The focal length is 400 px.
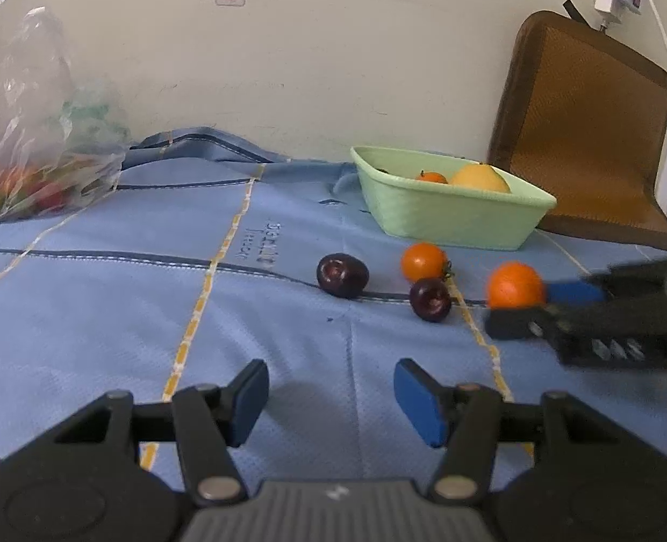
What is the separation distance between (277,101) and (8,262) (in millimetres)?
333

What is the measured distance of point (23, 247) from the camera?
9.38 inches

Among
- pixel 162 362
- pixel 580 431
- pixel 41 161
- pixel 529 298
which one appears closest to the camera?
pixel 580 431

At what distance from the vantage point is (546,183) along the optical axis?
49.1 cm

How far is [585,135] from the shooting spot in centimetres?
47.1

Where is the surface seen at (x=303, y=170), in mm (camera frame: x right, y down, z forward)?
(-34, -115, 447)

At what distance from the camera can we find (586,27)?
1.270ft

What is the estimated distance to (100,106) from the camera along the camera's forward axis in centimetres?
35.0

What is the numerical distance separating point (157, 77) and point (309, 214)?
0.855 feet

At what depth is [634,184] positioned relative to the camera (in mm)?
530

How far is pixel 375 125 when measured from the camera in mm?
465

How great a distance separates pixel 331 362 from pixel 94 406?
120mm

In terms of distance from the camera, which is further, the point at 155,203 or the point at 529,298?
the point at 155,203

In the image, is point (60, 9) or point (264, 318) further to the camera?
point (60, 9)

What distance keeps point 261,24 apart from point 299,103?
10.6 cm

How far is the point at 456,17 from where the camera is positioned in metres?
0.40

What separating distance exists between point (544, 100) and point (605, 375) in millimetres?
396

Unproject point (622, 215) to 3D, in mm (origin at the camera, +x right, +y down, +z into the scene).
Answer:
(427, -84, 476)

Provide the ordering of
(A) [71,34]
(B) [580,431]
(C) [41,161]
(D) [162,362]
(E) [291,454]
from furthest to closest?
1. (A) [71,34]
2. (C) [41,161]
3. (D) [162,362]
4. (E) [291,454]
5. (B) [580,431]

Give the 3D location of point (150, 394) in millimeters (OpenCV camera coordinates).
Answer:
(-79, 53, 154)

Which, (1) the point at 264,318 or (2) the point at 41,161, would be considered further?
(2) the point at 41,161

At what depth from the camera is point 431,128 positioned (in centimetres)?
47.4

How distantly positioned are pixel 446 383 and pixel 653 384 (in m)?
0.14
